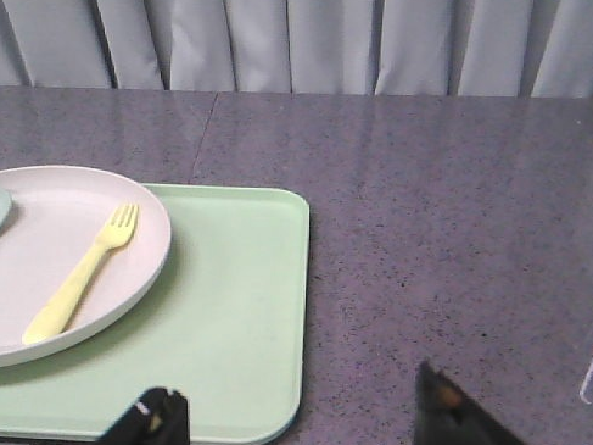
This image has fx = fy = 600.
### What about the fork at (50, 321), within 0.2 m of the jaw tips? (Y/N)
N

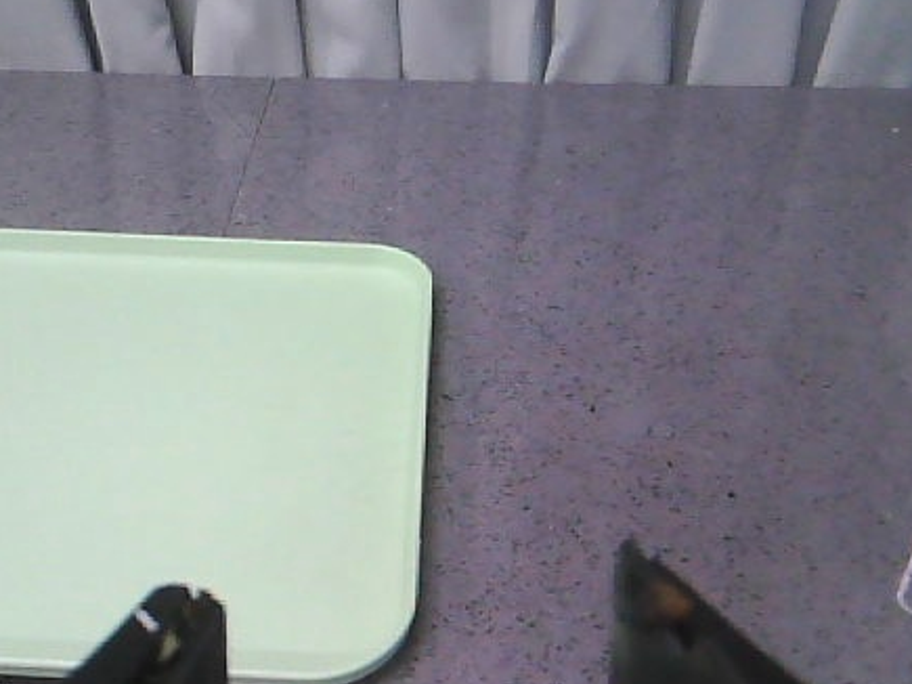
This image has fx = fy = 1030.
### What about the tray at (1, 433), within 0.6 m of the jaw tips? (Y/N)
Y

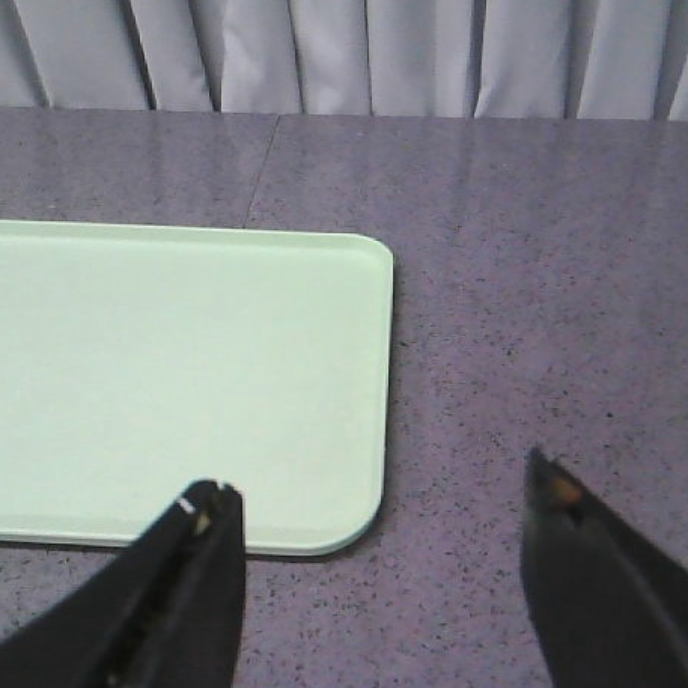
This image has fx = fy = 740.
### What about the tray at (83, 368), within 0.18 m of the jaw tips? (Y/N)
N

